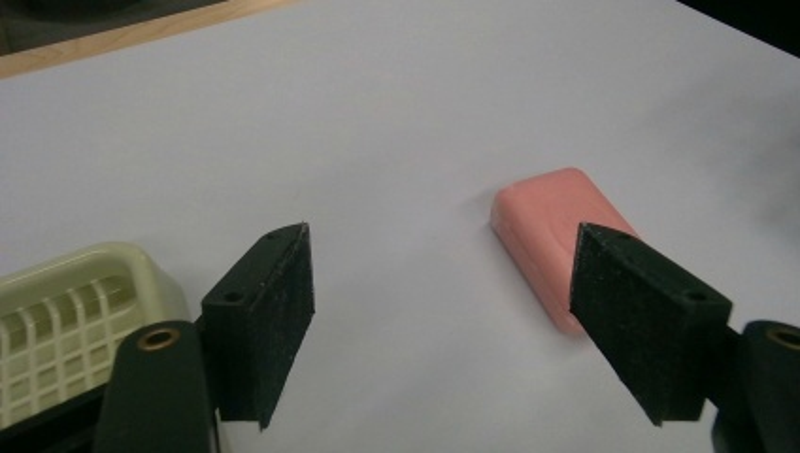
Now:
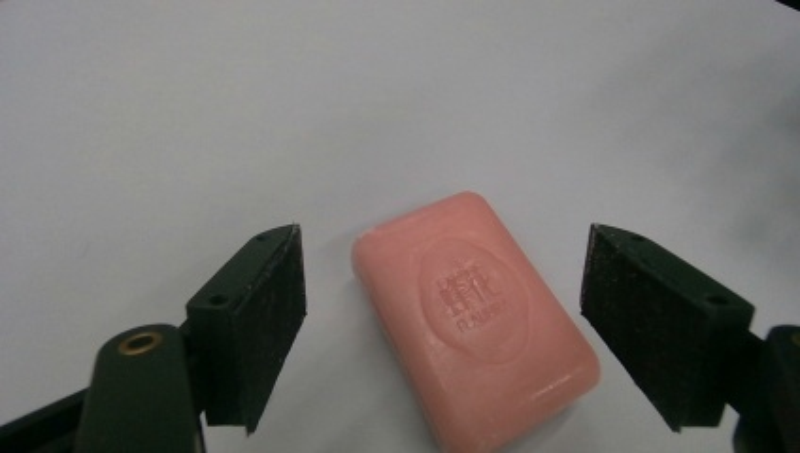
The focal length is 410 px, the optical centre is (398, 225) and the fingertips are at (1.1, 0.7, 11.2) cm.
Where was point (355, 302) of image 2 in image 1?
[489, 239]
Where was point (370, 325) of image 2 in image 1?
[500, 255]
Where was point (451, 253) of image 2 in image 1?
[566, 203]
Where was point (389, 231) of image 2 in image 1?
[522, 186]
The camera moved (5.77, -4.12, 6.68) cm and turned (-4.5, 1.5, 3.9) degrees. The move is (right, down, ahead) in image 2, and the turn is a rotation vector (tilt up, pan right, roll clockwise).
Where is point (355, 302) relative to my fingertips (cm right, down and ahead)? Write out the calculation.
Same point in image 1: (489, 239)
Lens distortion: small
Without the rotation = (489, 239) rotated by (4.5, -1.5, -3.9) degrees = (478, 201)
Disparity in x = 478 - 355 = 123 px
Pixels from centre = 478 - 398 = 80 px
Depth = (focal length * move right - pixels from centre * move ahead) / disparity = (410 * 5.77 - 80 * 6.68) / 123 = (2365.7 - 534.4) / 123 = 1831.3 / 123 = 14.9 cm
Right of the camera = (x - centre x) * depth / focal length = (355 - 398) * 14.9 / 410 = -1.6 cm
Down from the camera = (y - centre y) * depth / focal length = (302 - 225) * 14.9 / 410 = 2.8 cm
Offset = (right, down, depth) - fingertips = (-1.6, 2.8, 14.9) - (1.1, 0.7, 11.2) = (-2.7, 2.1, 3.7) cm
Between the fingers? no
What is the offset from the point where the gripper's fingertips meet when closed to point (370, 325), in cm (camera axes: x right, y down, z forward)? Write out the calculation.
Same point in image 1: (500, 255)
Lens distortion: small
Without the rotation = (500, 255) rotated by (4.5, -1.5, -3.9) degrees = (489, 216)
Disparity in x = 489 - 370 = 119 px
Pixels from centre = 489 - 398 = 91 px
Depth = (focal length * move right - pixels from centre * move ahead) / disparity = (410 * 5.77 - 91 * 6.68) / 119 = (2365.7 - 607.88) / 119 = 1757.82 / 119 = 14.8 cm
Right of the camera = (x - centre x) * depth / focal length = (370 - 398) * 14.8 / 410 = -1.0 cm
Down from the camera = (y - centre y) * depth / focal length = (325 - 225) * 14.8 / 410 = 3.6 cm
Offset = (right, down, depth) - fingertips = (-1.0, 3.6, 14.8) - (1.1, 0.7, 11.2) = (-2.1, 2.9, 3.6) cm
Between the fingers? no
